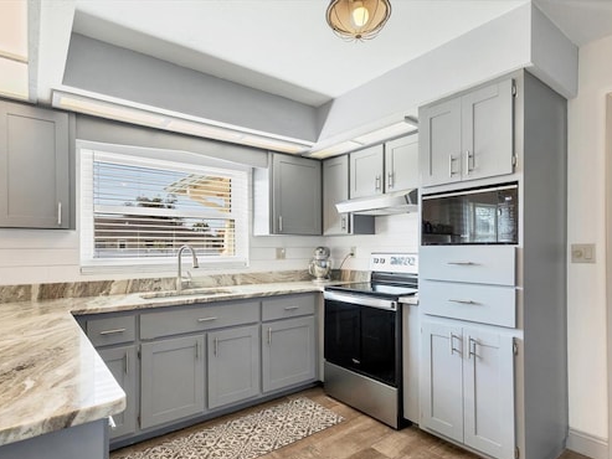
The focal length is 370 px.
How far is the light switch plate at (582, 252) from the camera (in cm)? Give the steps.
Edge pixels: (569, 253), (595, 253)
Real span ≈ 15.5 cm
Span in pixels = 595 − 569 = 26 px
Depth = focal length × real span / span in pixels = 370 × 15.5 / 26 = 220.6 cm
